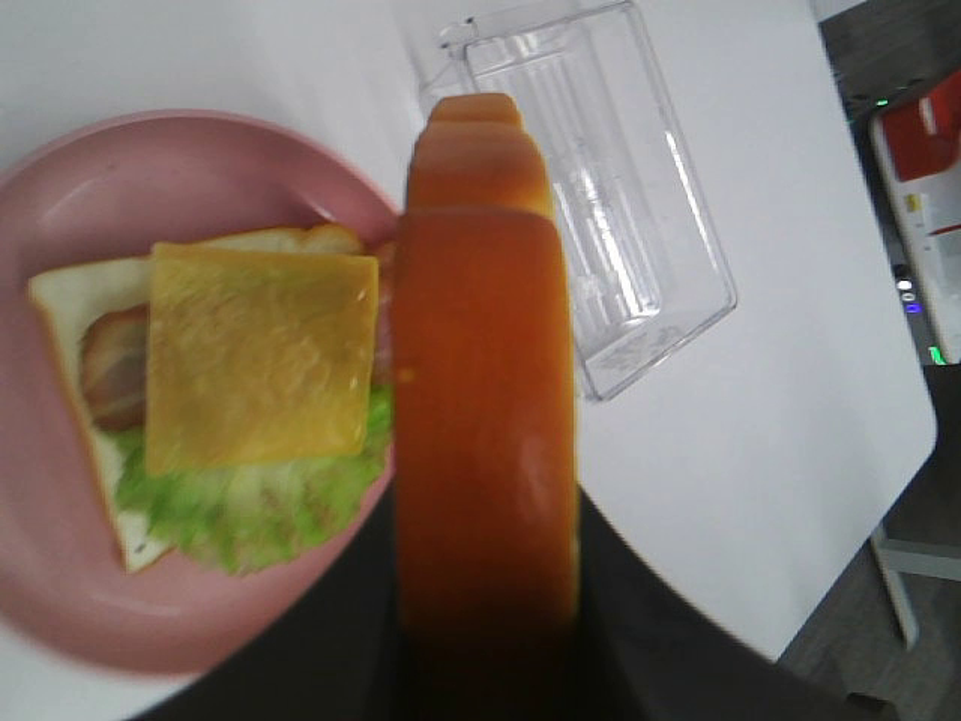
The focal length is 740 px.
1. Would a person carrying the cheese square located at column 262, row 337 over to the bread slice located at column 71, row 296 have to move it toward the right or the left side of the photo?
left
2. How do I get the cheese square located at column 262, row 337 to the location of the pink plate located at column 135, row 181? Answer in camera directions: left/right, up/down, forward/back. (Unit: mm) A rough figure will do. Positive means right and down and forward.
(-50, -60, +5)
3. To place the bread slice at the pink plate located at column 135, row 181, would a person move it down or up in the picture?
up
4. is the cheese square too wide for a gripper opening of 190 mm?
no
